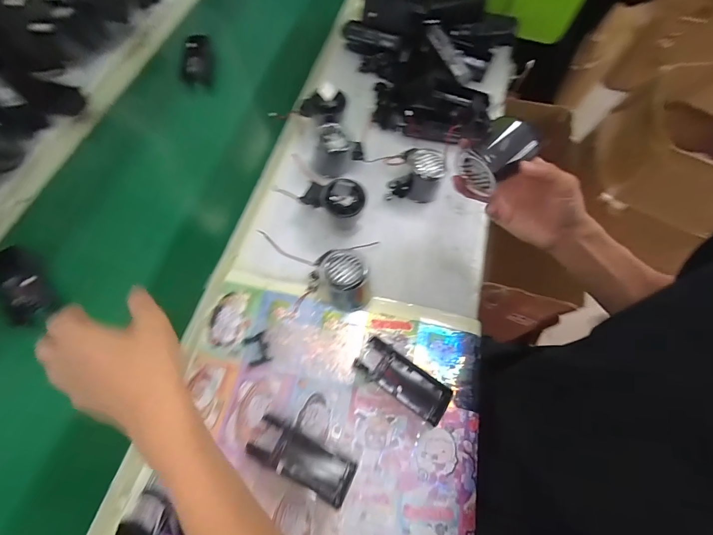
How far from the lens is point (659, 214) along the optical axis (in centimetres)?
92.8

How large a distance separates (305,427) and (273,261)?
0.204 metres

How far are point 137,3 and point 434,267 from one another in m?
0.744

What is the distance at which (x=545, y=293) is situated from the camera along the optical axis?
2.093ft

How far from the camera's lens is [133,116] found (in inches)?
44.75

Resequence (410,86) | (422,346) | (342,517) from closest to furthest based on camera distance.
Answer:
(342,517) < (422,346) < (410,86)

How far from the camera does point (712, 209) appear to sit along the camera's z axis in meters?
0.868

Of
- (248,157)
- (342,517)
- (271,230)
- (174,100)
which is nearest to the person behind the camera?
(342,517)

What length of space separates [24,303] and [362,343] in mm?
419

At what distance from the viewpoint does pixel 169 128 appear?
48.44 inches

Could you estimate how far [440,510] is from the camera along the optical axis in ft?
1.073

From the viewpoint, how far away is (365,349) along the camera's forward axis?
1.267 ft

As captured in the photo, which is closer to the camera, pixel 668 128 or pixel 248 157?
pixel 668 128

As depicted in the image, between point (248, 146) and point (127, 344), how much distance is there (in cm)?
142.7

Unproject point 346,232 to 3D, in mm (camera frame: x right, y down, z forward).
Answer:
(-13, -48, 436)

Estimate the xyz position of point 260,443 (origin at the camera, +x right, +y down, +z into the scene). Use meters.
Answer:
(-0.101, 0.187, 0.340)

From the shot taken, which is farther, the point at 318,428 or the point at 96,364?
the point at 318,428

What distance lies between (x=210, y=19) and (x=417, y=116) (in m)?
0.972

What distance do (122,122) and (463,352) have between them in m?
1.355

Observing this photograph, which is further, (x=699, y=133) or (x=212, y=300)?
(x=699, y=133)

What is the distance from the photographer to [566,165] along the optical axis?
89.2 cm

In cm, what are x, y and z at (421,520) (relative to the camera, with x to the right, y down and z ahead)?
(6.6, 25.5, 32.3)

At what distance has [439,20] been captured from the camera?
541 millimetres
